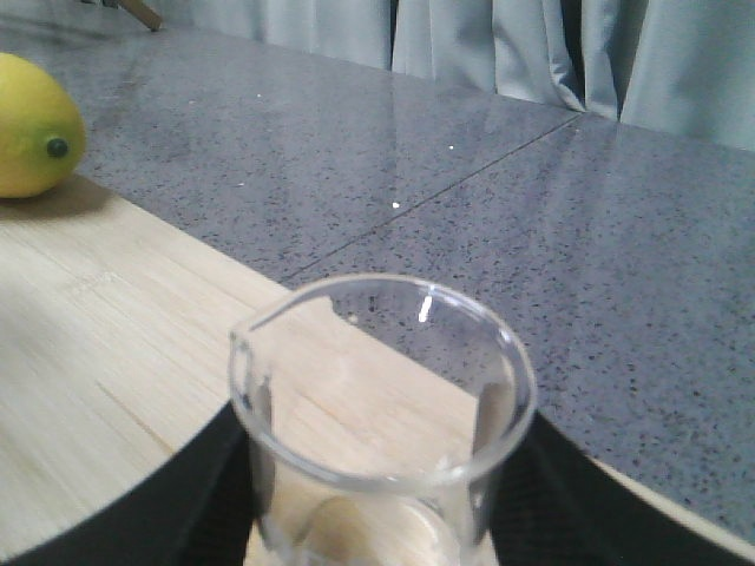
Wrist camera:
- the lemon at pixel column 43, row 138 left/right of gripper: Left
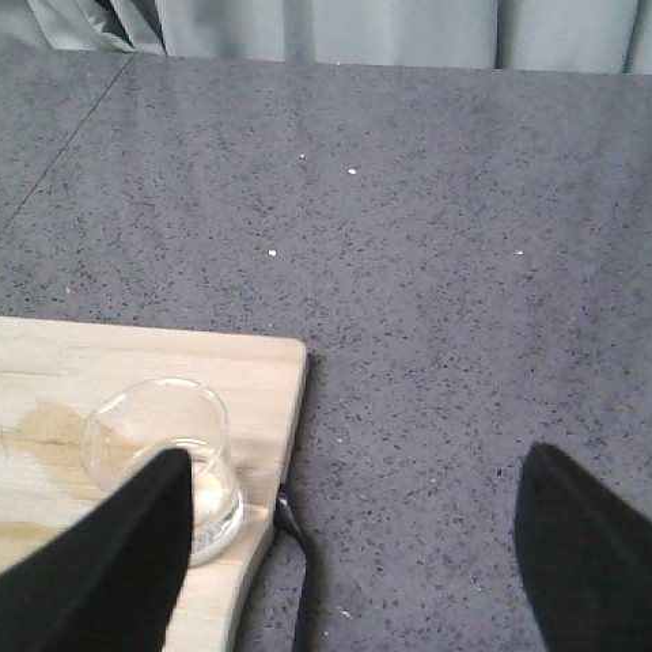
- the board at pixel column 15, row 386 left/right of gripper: Left
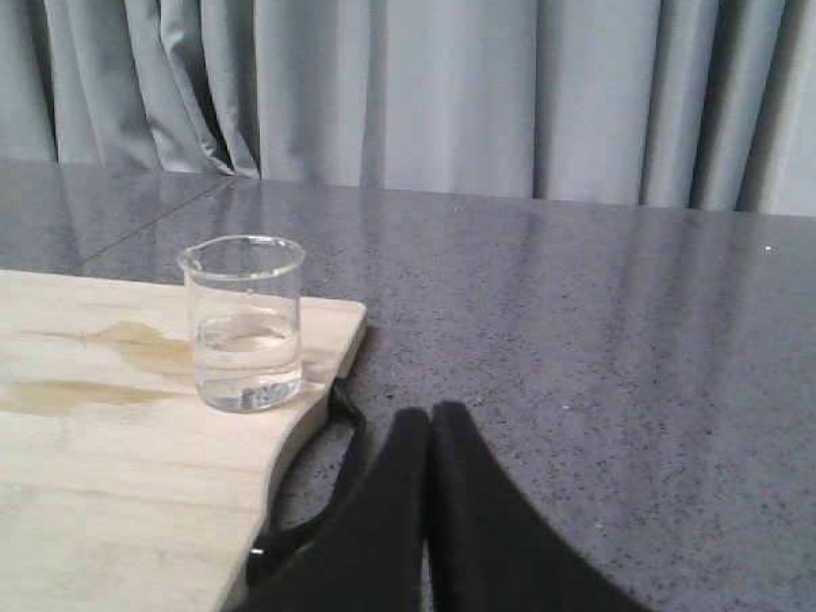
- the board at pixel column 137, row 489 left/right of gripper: Left
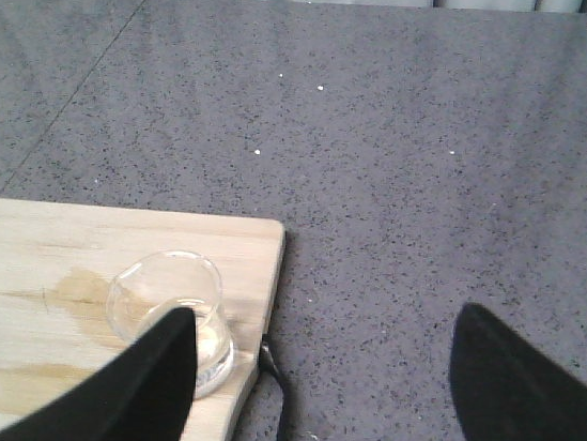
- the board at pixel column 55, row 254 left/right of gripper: Left
